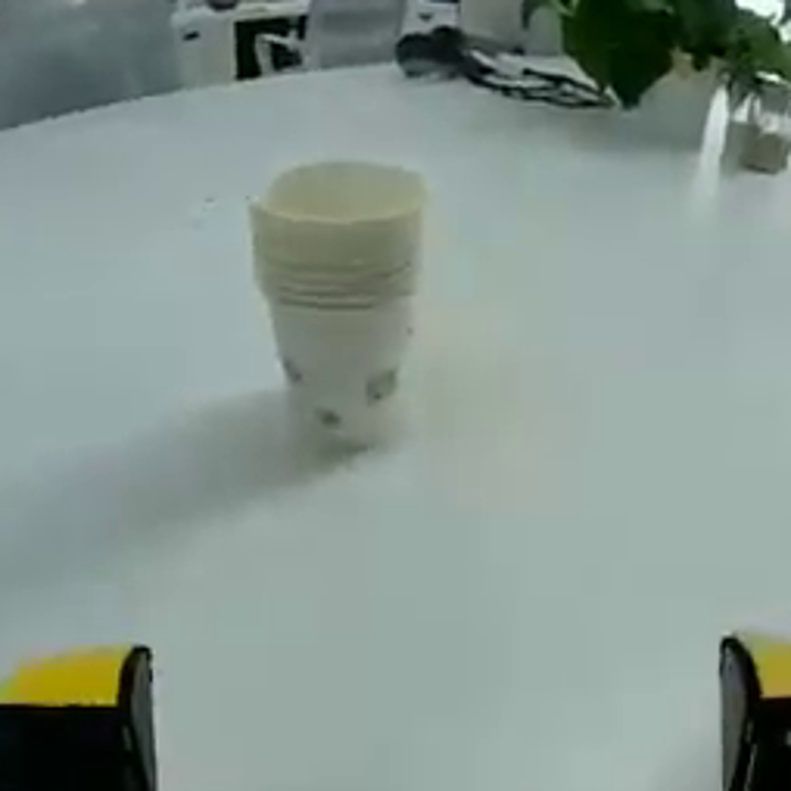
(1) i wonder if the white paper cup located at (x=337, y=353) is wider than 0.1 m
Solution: No.
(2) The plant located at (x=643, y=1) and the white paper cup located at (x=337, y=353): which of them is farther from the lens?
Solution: The plant.
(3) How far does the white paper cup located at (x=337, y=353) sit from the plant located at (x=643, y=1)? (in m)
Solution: About 0.642 m.
